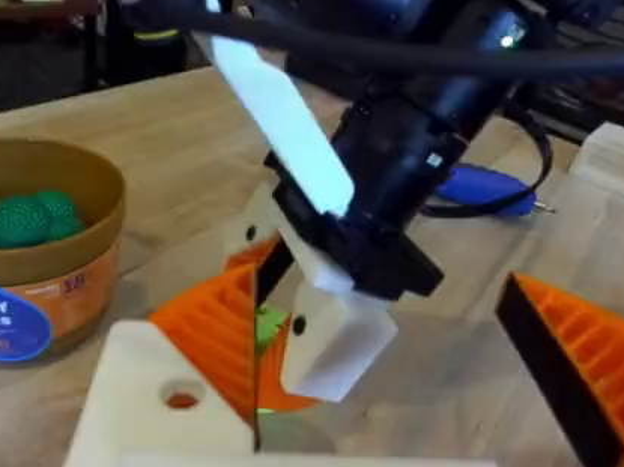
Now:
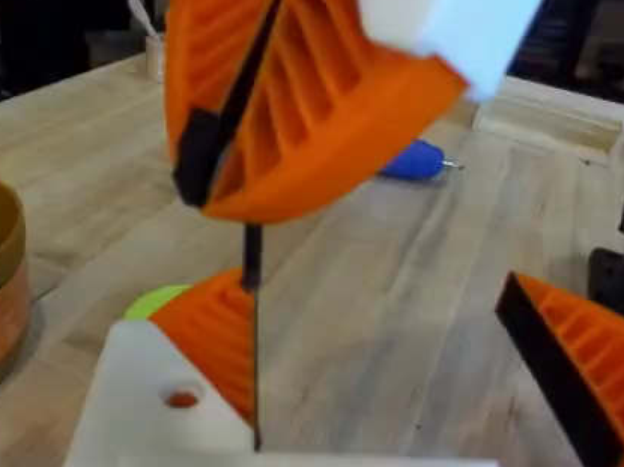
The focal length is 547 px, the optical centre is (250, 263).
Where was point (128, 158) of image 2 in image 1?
[219, 156]
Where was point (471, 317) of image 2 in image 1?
hidden
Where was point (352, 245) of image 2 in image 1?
hidden
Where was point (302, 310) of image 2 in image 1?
hidden
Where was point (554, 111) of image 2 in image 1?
out of view
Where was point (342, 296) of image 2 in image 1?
[413, 320]
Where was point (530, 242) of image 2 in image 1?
[618, 297]
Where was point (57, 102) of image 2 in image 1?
[159, 96]
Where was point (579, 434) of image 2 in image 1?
on the gripper
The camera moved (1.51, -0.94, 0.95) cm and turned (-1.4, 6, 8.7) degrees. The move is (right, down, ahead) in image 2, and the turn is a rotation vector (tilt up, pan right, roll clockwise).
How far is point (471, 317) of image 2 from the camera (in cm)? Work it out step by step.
In image 1: hidden, so can't triangulate
Depth ≈ 45.3 cm
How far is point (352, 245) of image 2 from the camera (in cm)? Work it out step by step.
In image 1: hidden, so can't triangulate
Depth ≈ 52.1 cm
